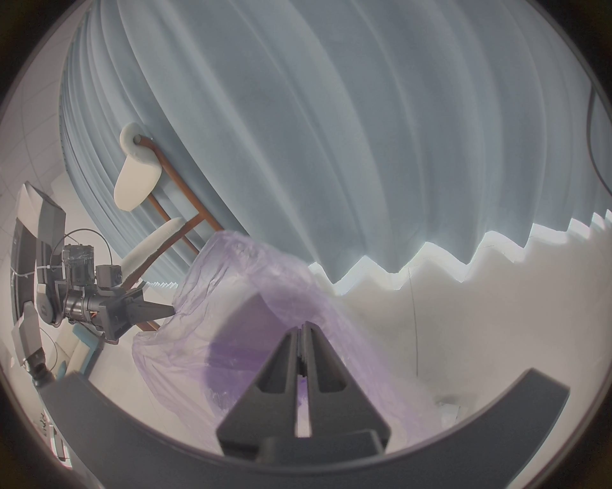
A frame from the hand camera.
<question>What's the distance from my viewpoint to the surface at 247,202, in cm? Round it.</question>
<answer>47 cm</answer>
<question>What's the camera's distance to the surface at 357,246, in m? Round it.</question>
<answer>0.49 m</answer>
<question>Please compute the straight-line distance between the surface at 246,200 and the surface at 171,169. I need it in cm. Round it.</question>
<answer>28 cm</answer>
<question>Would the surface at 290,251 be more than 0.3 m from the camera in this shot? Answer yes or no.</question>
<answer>yes</answer>
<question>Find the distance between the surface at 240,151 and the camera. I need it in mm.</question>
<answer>397 mm</answer>
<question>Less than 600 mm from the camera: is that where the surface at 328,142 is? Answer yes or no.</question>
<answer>yes</answer>
